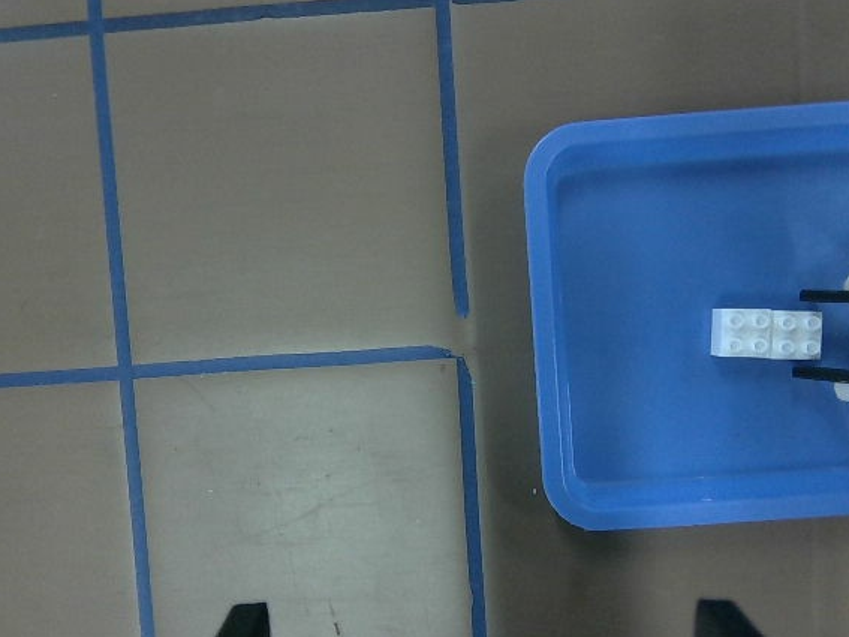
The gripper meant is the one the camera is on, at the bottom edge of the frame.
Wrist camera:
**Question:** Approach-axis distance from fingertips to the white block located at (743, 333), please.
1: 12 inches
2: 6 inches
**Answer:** 1

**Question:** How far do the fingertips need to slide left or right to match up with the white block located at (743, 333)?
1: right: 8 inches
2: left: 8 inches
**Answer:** 1

